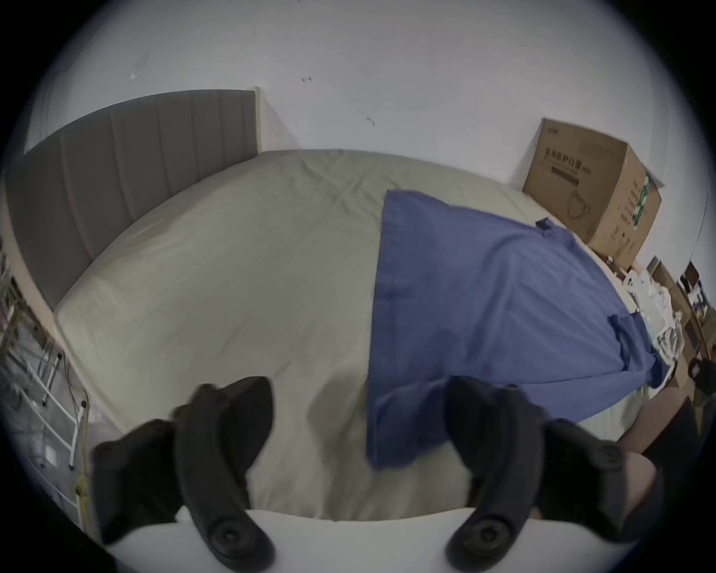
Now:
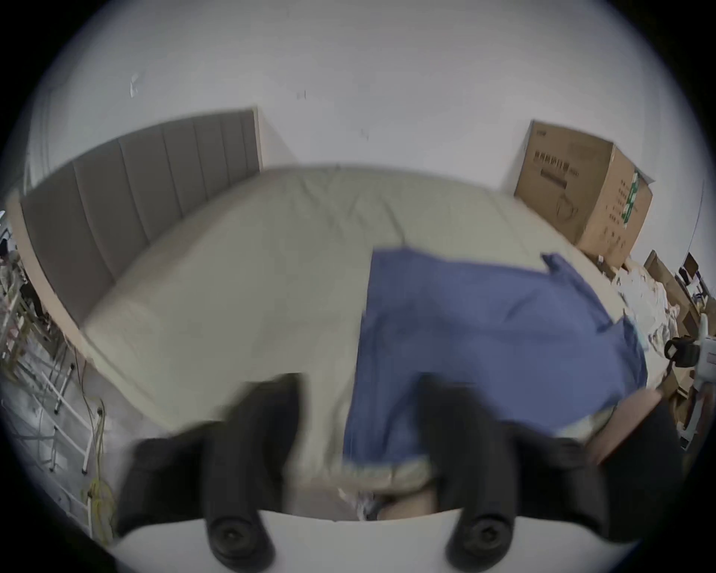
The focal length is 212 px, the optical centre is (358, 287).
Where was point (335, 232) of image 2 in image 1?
[339, 206]
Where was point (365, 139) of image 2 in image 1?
[371, 125]
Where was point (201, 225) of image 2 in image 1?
[188, 202]
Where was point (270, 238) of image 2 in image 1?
[262, 210]
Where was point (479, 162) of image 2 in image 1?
[488, 154]
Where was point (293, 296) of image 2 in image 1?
[284, 271]
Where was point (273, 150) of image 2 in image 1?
[274, 133]
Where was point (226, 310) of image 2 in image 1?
[198, 289]
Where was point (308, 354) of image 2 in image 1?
[301, 350]
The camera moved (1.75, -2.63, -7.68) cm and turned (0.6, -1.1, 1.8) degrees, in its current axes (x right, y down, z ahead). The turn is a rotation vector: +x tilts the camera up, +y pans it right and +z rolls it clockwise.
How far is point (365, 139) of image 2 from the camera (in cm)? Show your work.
In image 1: (371, 125)
Lens distortion: too large to triangulate
Estimated depth: about 93.9 cm
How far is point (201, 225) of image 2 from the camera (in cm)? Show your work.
In image 1: (188, 202)
Lens distortion: too large to triangulate
Estimated depth: about 50.8 cm
